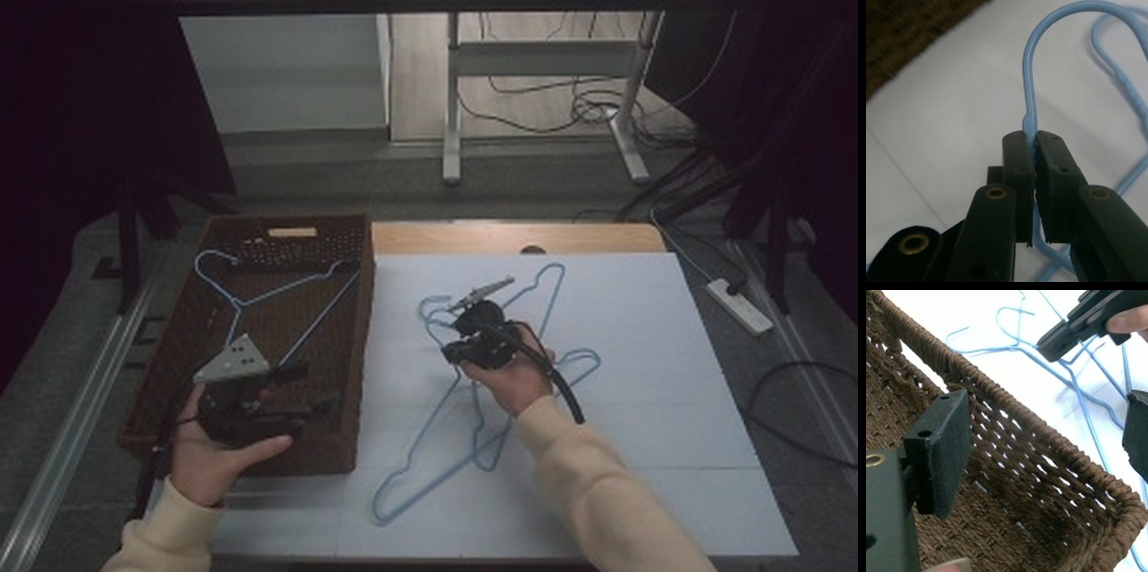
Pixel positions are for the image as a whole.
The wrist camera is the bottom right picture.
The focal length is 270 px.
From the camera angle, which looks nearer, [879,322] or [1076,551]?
[1076,551]

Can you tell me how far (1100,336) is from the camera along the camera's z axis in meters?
0.25

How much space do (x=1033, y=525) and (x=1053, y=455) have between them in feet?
0.30

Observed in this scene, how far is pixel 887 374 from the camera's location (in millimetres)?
300

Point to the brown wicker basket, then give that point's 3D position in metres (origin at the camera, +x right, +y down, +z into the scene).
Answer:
(1029,445), at (0.014, 0.009, 0.162)

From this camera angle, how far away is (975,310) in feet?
1.39

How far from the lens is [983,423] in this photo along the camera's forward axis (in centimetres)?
19.1

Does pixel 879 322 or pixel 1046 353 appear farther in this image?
pixel 1046 353

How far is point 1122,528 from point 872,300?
24.5cm

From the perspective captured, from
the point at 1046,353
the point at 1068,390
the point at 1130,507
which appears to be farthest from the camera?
the point at 1068,390

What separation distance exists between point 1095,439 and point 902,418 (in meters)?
0.21

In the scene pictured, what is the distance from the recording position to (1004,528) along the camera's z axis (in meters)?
0.22

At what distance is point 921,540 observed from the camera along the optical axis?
0.21 m

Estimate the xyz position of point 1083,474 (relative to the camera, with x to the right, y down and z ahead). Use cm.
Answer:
(4.0, 2.2, 13.5)

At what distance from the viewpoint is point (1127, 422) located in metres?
0.11

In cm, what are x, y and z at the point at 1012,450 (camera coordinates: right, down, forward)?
(0.4, 1.3, 17.8)

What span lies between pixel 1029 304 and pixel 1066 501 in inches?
15.42

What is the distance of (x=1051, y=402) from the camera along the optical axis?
1.048 feet
